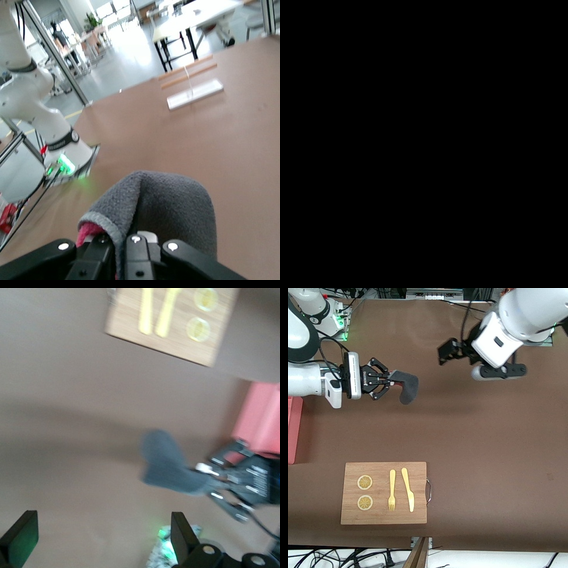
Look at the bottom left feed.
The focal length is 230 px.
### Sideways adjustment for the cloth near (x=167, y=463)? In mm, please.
Right by 88 mm

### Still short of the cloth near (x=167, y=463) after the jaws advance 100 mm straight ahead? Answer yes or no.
Yes

